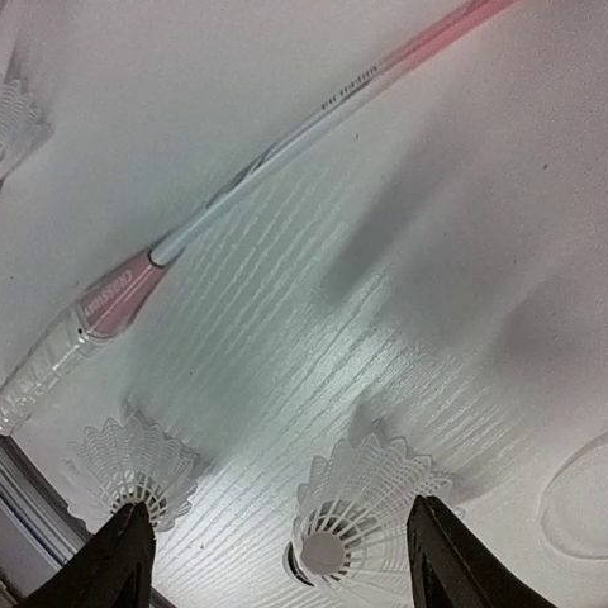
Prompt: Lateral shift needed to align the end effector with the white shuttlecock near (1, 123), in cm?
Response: 13.9 cm left

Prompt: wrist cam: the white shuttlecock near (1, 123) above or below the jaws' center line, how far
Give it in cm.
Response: 9.2 cm up

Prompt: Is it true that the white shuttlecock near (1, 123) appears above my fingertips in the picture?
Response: yes

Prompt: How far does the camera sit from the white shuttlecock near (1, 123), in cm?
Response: 17.7 cm

